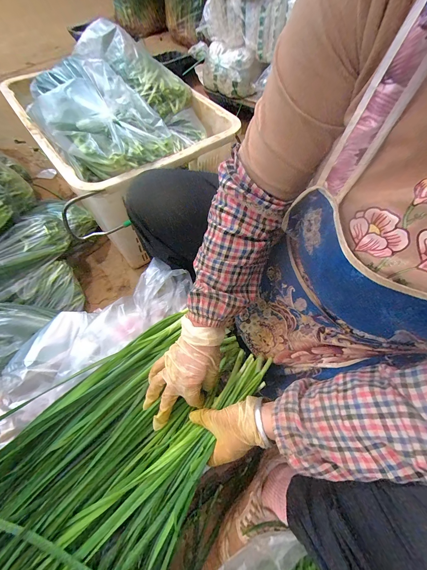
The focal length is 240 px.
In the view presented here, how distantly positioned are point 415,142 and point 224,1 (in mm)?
1325

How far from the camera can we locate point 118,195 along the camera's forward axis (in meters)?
0.561

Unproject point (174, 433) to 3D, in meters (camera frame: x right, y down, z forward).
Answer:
(-0.058, 0.222, 0.366)

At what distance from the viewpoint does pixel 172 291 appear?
479mm

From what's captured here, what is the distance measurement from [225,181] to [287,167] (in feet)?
0.243

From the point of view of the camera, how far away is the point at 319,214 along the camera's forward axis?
0.800 ft

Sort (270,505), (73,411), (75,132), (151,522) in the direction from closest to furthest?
(151,522), (73,411), (270,505), (75,132)

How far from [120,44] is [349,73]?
739 millimetres

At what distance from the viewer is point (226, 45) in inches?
42.79

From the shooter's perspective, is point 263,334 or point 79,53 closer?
point 263,334

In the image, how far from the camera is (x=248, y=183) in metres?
0.273

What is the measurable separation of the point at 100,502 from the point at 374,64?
518 mm

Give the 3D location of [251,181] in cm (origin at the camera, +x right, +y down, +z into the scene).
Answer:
(4.2, -11.4, 27.0)

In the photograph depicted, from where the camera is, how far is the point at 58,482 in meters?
0.323

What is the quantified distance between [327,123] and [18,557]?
564 mm

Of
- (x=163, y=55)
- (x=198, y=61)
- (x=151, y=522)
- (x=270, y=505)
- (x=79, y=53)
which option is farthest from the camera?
(x=163, y=55)

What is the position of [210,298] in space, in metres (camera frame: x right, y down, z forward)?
(-0.004, 0.018, 0.324)

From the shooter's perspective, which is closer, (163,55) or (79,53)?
(79,53)

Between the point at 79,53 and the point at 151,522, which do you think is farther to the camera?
the point at 79,53

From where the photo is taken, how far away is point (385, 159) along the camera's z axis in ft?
0.599

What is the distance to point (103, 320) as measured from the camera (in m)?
0.411

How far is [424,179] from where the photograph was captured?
6.96 inches

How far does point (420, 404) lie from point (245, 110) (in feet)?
4.445
